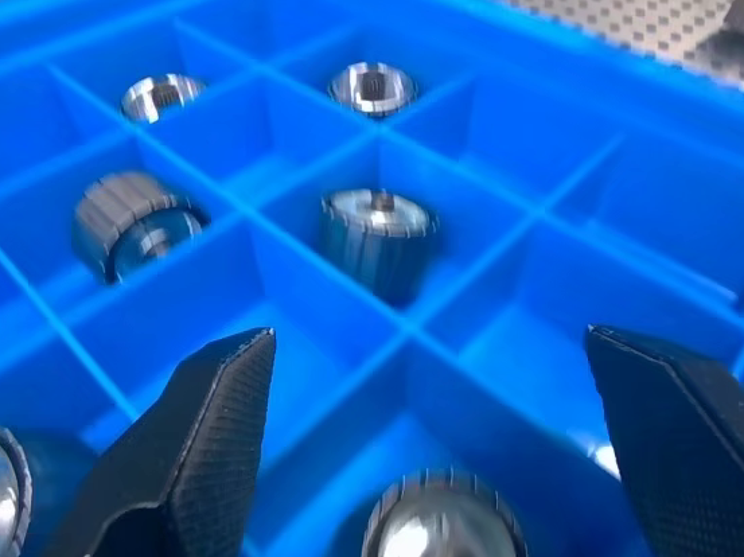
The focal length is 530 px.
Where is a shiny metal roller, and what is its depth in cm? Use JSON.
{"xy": [445, 552], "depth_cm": 9.7}
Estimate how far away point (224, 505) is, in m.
0.072
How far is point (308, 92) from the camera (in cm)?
17.6
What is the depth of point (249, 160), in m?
0.199
